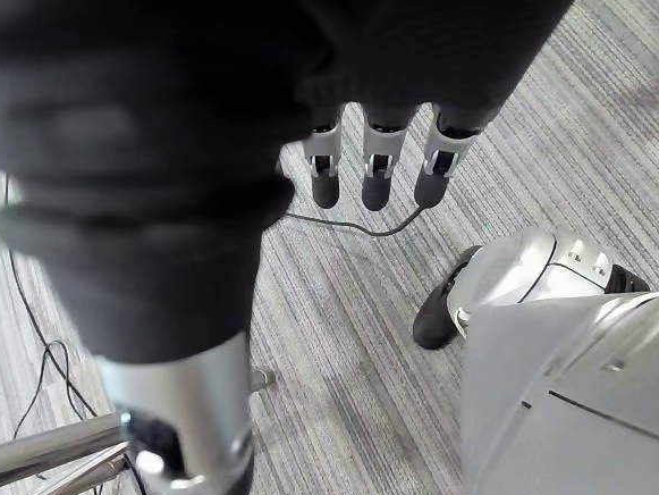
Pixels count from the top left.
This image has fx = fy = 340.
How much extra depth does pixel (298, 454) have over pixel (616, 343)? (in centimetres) Around 44.1cm.
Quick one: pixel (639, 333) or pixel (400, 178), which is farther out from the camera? Pixel (400, 178).
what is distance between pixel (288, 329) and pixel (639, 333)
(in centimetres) Around 54.1cm.
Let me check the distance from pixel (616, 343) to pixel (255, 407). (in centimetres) Around 60.1cm.
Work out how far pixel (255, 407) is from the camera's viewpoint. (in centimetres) Around 62.6cm.
